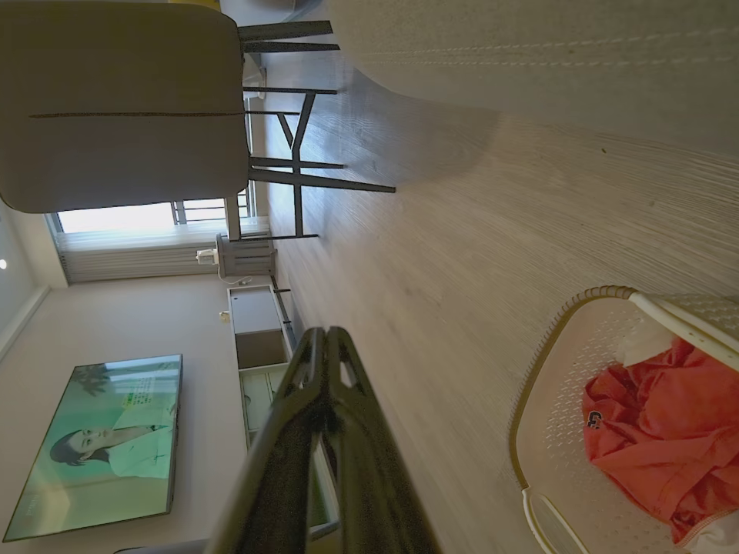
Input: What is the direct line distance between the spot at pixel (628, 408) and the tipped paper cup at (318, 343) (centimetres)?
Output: This photo doesn't show any tipped paper cup.
Input: How far away does the spot at pixel (78, 399) sit from the point where this was shot (centimetres)?
Output: Its depth is about 232.4 centimetres.
Input: From this vantage point, how far off is the basket at (536, 430) (centimetres)?
Output: Roughly 48.6 centimetres.
